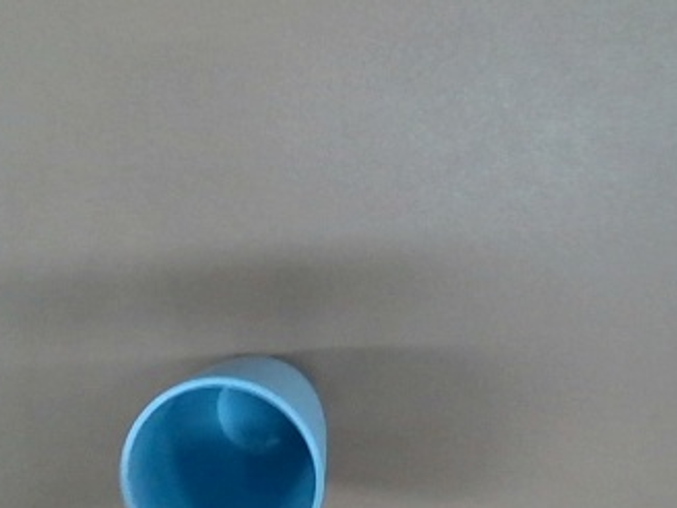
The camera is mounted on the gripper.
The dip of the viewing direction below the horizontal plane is 84°.
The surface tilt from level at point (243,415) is 4°.
